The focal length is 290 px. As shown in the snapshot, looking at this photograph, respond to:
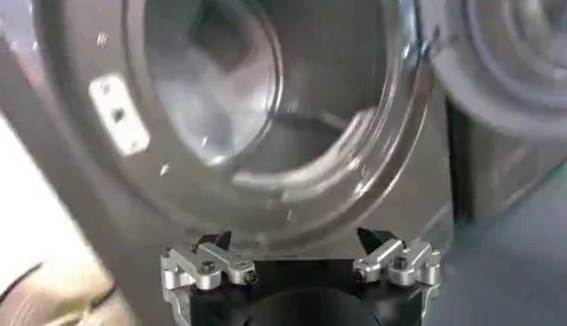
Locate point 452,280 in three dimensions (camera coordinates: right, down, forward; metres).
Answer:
(0.382, 0.258, 0.660)

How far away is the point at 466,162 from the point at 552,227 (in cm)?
27.0

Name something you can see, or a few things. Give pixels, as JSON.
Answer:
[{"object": "dryer door", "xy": [513, 52]}]

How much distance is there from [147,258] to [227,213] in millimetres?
118

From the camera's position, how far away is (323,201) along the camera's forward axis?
518mm

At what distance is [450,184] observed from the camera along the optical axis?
702mm

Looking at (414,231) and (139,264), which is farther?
(414,231)

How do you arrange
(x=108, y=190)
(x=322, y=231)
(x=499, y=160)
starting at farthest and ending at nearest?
(x=499, y=160) > (x=322, y=231) > (x=108, y=190)

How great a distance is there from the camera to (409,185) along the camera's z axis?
2.010 ft

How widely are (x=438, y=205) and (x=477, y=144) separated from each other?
17.9 centimetres

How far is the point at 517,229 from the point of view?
74.5cm

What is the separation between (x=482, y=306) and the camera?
58.5cm

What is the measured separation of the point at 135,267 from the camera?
14.79 inches

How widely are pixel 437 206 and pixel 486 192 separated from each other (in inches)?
7.06

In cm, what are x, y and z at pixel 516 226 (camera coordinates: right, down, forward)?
(60.8, 15.6, 75.8)

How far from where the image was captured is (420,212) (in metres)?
0.643

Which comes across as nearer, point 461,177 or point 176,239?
point 176,239

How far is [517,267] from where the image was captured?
64.6 cm
